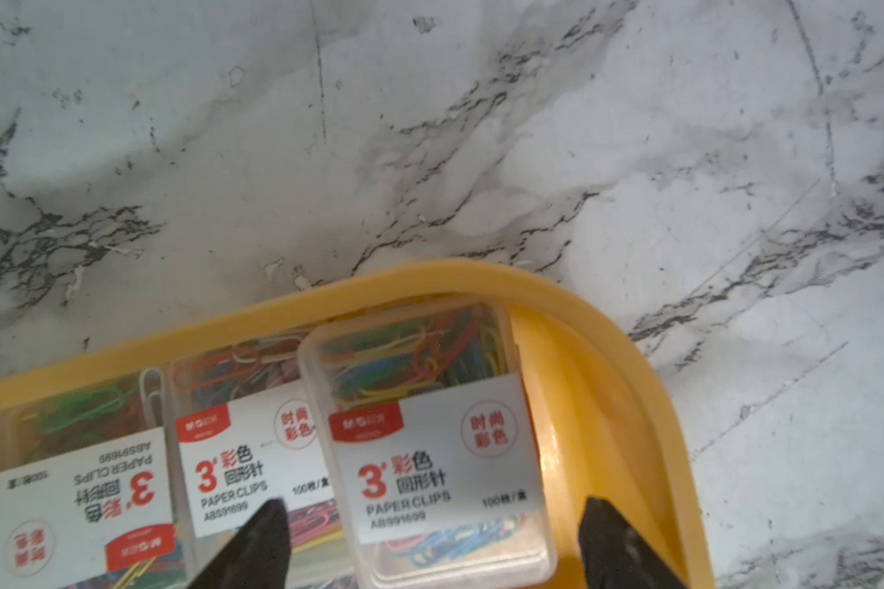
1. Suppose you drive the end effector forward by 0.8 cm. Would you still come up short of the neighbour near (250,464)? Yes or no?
Yes
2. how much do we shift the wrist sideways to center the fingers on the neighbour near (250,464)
Left: 4.7 cm
